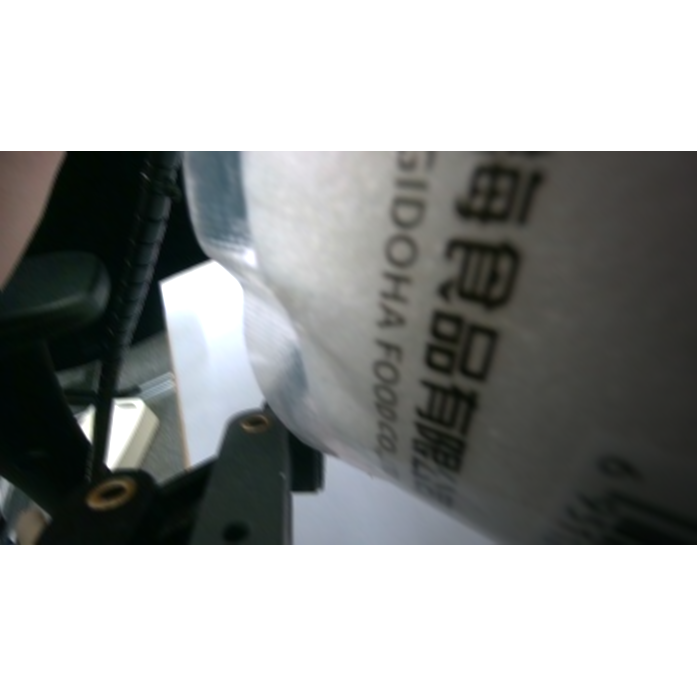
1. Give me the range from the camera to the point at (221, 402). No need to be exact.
10 inches
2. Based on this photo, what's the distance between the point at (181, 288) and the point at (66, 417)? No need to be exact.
6 inches
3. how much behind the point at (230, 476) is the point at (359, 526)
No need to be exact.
4 inches
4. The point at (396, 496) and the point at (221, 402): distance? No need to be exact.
6 inches
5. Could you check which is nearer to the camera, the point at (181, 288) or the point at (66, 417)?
the point at (66, 417)
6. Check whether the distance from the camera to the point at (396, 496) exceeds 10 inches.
nope
